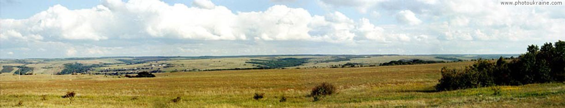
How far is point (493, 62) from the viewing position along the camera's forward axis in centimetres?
4044

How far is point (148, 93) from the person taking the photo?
1795 inches

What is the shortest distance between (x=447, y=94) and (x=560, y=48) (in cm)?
1686

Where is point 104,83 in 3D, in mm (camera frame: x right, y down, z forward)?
(-32306, 5412, 75000)

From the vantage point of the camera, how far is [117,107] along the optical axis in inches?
1082

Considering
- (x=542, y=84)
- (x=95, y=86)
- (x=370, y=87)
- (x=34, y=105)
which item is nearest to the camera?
(x=34, y=105)

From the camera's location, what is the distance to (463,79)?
115 ft

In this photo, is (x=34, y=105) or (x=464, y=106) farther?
(x=34, y=105)

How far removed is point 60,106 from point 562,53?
4234 cm

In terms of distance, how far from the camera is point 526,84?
36.8m

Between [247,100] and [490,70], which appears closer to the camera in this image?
[247,100]

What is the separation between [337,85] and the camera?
5362 cm

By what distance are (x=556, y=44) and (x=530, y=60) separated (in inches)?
146

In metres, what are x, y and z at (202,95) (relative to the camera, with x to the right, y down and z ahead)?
(-7.28, 3.81, 37.59)

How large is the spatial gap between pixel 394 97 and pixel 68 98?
90.9ft

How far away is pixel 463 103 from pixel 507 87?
1546 centimetres

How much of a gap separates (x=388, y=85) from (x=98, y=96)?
3179 cm

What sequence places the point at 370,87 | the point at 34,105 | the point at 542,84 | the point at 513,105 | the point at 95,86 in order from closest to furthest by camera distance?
the point at 513,105, the point at 34,105, the point at 542,84, the point at 370,87, the point at 95,86

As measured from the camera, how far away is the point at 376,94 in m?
33.2

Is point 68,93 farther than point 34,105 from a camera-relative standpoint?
Yes

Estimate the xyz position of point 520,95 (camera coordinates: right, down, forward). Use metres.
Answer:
(14.51, 2.52, 25.14)

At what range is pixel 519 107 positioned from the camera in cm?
1845

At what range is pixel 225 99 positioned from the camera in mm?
33156
